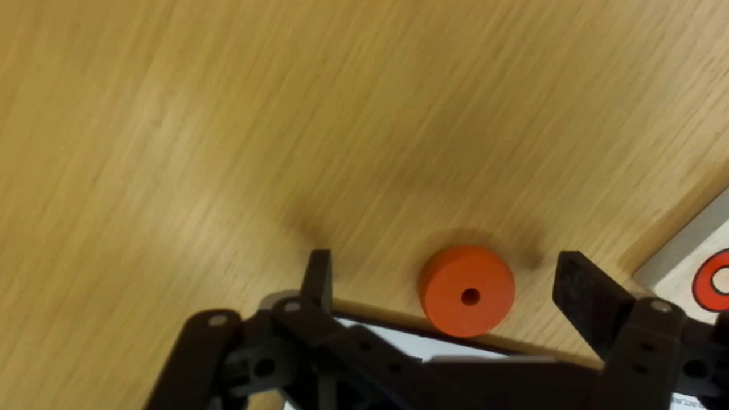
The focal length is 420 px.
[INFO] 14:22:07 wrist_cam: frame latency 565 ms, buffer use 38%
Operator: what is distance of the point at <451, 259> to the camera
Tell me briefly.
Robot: Estimated at 15.7 cm.
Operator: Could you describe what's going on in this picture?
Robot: A gripper is reaching over a wooden surface, with a round orange-red piece sitting between its two fingers. At the right edge there is part of a pale block with a red ring marking on it, and something white is partly hidden beneath the gripper.
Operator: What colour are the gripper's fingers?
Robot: The gripper's fingers are black.
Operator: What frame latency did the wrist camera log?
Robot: 565 ms
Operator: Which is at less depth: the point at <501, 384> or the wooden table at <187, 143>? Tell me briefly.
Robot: The point at <501, 384>, by the look of it.
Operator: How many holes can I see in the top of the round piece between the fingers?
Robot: There is one hole in the top of the round piece.
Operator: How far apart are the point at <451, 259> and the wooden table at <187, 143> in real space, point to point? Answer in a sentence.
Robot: I get 10.4 cm.
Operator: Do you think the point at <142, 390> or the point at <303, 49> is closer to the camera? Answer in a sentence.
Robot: The point at <303, 49> is closest.
